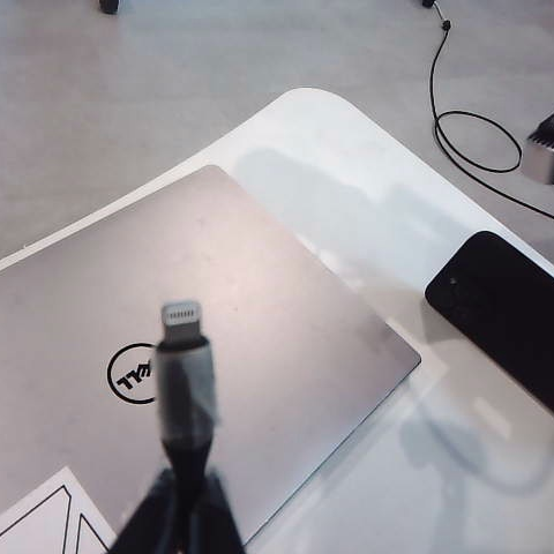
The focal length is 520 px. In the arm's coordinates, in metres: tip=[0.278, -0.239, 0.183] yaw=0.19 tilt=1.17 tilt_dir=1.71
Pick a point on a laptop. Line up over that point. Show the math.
Laptop: at (9, 381)
Where the gripper would land: (187, 488)
Error right in the image ≈ -0.101 m
Error up in the image ≈ 0.110 m
Image right, in the arm's axes = (cos(yaw), sin(yaw)) = (cos(0.19), sin(0.19)) = (0.982, 0.189)
Image up, in the arm's axes = (-sin(yaw), cos(yaw)) = (-0.189, 0.982)
Move = error right × image right + error up × image up = -0.101 × (0.982, 0.189) + 0.110 × (-0.189, 0.982) = (-0.120, 0.089) m
Goal = tip + move = (0.278, -0.239) + (-0.120, 0.089) = (0.158, -0.150) m
Distance to move = √((-0.120)² + 0.089²) = 0.149 m
Lined up before moving (within 0.02 m)? 0.149 ≥ 0.02, so no
